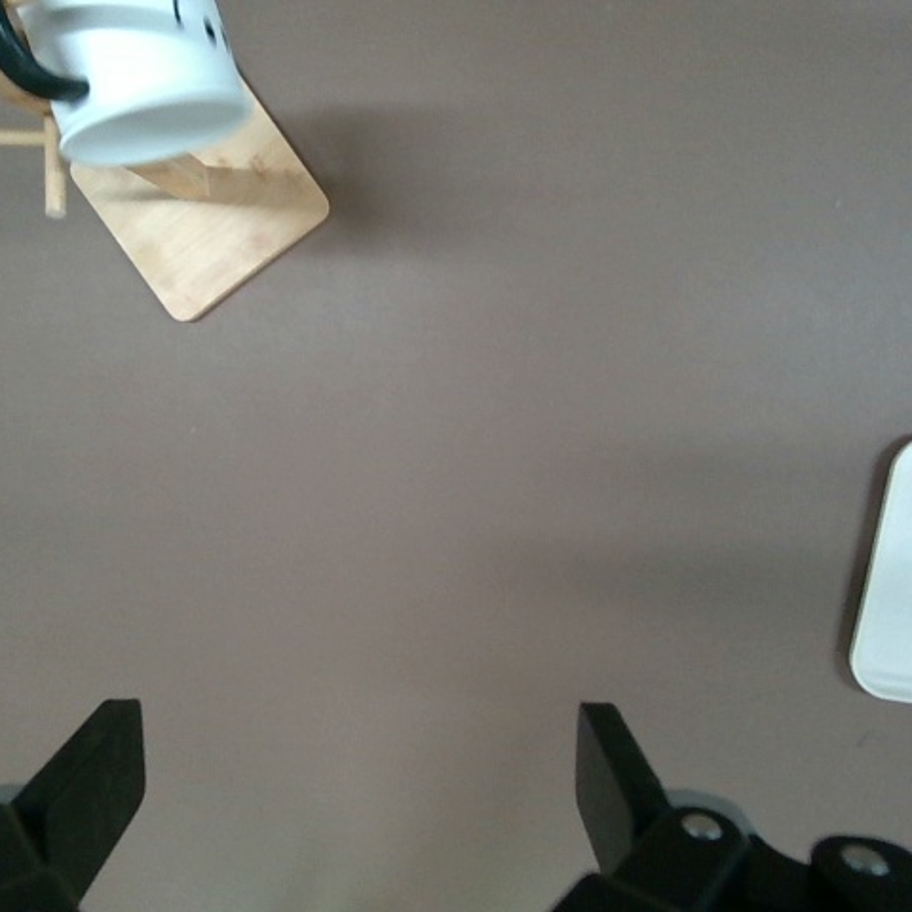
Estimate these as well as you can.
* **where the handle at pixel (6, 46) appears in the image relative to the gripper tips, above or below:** above
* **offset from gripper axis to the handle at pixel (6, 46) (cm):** 15.0 left and 21.7 up
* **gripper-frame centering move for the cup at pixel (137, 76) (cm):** 10.5 left and 21.4 up
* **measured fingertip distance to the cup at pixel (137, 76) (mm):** 291
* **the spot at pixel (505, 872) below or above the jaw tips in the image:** below
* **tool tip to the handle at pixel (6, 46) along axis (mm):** 147
